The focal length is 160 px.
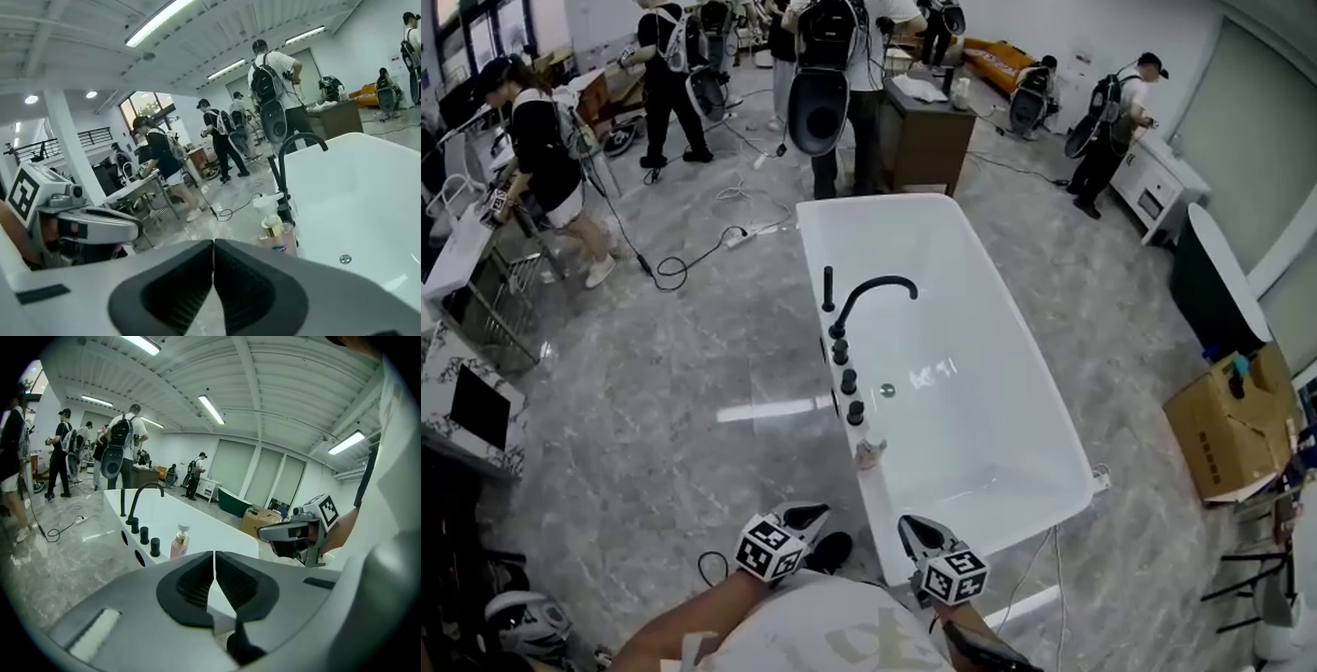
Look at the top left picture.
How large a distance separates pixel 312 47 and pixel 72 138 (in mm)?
6405

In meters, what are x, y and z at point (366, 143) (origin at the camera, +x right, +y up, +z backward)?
(1.046, 0.156, -0.825)

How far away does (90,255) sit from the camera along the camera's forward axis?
202 mm

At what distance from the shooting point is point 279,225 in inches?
11.02

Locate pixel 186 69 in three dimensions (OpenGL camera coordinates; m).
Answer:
(-0.675, 2.654, -3.960)

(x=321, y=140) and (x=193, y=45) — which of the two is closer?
(x=321, y=140)

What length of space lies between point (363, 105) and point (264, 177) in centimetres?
389.2

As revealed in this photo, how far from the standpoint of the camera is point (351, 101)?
4.537 ft

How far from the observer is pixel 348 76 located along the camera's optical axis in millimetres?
3641

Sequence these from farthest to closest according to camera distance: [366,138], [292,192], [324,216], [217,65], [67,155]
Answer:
[217,65] → [67,155] → [292,192] → [324,216] → [366,138]

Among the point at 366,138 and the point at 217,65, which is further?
the point at 217,65

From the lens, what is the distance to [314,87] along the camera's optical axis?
13.962 feet

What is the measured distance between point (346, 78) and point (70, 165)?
6.89m

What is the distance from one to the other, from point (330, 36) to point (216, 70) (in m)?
3.92

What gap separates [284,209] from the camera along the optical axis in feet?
1.69

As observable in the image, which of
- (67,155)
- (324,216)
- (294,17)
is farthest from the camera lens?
(294,17)

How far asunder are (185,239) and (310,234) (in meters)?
1.35

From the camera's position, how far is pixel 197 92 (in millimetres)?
4918

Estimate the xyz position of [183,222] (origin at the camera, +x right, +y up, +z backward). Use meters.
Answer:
(-0.398, -0.784, -2.276)

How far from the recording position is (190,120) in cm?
469.0

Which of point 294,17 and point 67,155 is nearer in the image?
point 67,155

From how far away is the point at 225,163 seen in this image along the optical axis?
3.27 metres

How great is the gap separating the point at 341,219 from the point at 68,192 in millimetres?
1349
